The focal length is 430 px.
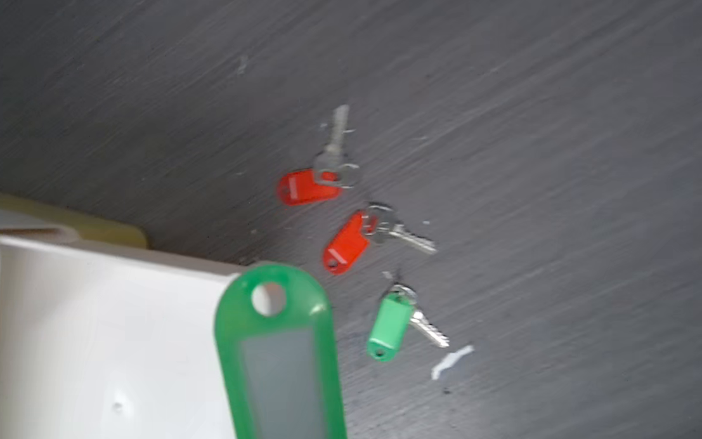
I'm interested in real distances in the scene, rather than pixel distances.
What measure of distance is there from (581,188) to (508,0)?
4.79 inches

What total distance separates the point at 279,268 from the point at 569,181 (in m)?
0.265

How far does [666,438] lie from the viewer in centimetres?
28.8

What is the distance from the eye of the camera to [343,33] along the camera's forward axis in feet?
1.024

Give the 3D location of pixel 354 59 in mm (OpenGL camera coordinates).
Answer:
(0, 100, -311)

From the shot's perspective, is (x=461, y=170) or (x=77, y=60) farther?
(x=77, y=60)

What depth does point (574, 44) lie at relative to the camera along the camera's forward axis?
299mm

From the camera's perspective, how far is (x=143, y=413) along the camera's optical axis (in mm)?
225

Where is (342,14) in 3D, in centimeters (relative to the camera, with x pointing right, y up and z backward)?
(-0.8, 12.8, -31.3)

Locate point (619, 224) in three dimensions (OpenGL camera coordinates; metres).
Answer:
(0.169, -0.005, -0.293)

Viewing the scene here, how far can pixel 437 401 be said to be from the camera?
0.995ft

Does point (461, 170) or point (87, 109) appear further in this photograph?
point (87, 109)

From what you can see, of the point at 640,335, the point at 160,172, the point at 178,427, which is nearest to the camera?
the point at 178,427

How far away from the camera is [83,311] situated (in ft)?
0.731

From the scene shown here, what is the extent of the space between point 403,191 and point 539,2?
0.446 feet

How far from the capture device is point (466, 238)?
30.3 cm

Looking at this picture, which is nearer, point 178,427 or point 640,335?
point 178,427

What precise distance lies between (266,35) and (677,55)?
26.0cm

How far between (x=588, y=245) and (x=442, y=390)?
132 millimetres

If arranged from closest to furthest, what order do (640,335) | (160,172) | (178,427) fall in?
(178,427)
(640,335)
(160,172)

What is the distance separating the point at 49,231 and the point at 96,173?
5.60 inches

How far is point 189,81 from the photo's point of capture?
324 mm

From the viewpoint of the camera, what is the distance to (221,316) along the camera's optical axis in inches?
3.19
